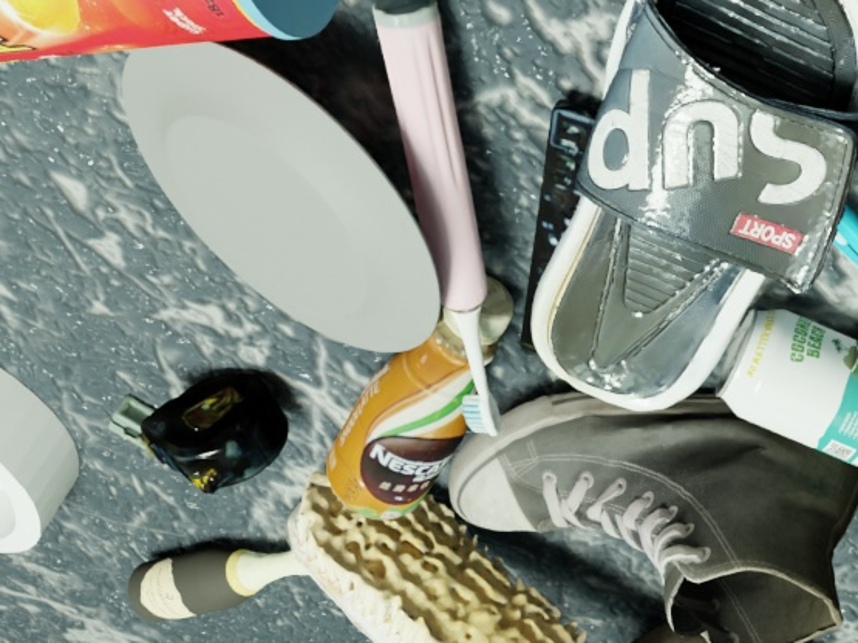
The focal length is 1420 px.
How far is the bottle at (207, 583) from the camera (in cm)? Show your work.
Opposite edges: (130, 601), (298, 561)
Real size ≈ 12.0 cm
Size in the image = √((298 − 130)² + (601 − 561)²) = 173 px
Distance = focal length × real size / size in the image = 1420 × 12.0 / 173 = 98.5 cm
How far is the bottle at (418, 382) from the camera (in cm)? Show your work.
Opposite edges: (501, 282), (352, 508)
Real size ≈ 14.4 cm
Size in the image = √((501 − 352)² + (508 − 282)²) = 271 px
Distance = focal length × real size / size in the image = 1420 × 14.4 / 271 = 75.5 cm
